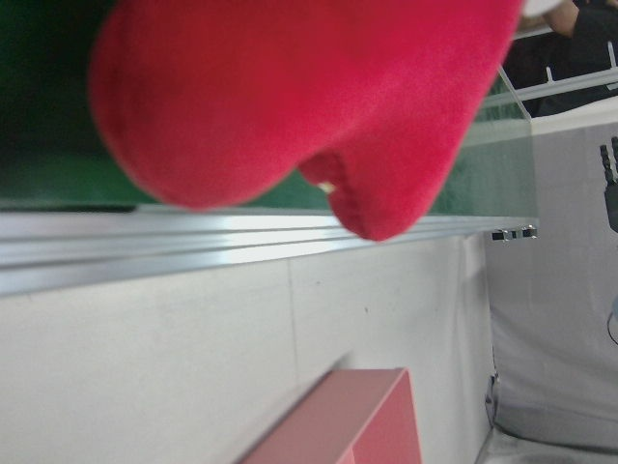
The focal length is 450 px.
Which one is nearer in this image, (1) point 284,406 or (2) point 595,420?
(1) point 284,406

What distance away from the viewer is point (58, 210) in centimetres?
10.9

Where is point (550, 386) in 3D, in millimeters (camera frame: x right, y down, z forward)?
(783, 503, 1448)

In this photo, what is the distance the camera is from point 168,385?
37.8 centimetres

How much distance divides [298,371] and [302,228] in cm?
38.5

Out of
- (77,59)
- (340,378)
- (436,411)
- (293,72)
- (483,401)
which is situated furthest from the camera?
(483,401)

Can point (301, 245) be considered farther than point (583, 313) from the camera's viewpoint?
No

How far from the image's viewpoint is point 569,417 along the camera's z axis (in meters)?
1.423

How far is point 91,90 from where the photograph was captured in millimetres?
114

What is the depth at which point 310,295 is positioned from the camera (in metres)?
0.578

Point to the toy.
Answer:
(289,105)

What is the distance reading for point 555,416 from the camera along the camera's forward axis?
4.730 ft

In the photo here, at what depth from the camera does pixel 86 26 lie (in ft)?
0.383

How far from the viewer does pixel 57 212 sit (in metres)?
0.108

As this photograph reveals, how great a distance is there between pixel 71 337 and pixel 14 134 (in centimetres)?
25.2

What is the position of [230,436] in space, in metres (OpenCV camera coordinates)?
(-0.079, 0.200, 0.436)

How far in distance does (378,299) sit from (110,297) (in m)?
0.496

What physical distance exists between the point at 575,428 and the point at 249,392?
137.6 cm
